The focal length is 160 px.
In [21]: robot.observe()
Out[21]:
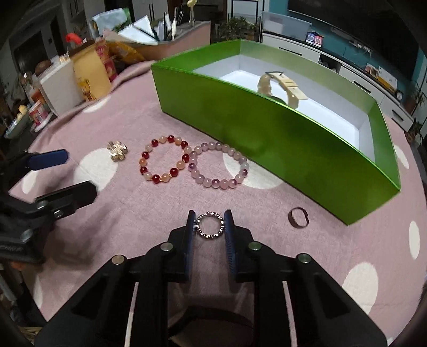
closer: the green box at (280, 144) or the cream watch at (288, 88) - the green box
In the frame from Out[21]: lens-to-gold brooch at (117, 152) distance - 0.164 m
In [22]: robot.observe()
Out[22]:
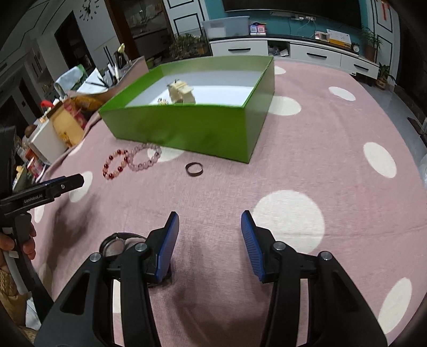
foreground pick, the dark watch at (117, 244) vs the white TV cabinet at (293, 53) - the dark watch
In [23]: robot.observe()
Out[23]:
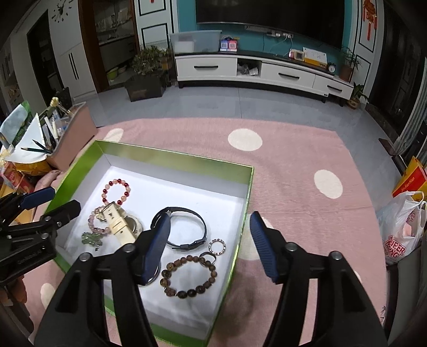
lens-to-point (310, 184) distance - 0.260 m
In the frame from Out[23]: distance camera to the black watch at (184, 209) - 0.223 m
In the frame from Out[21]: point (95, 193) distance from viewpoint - 0.105 m
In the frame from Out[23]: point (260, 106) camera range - 1.314 m
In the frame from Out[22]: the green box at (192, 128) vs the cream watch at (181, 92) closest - the green box
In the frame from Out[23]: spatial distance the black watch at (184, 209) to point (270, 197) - 0.135 m
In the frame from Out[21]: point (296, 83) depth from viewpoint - 0.237 m
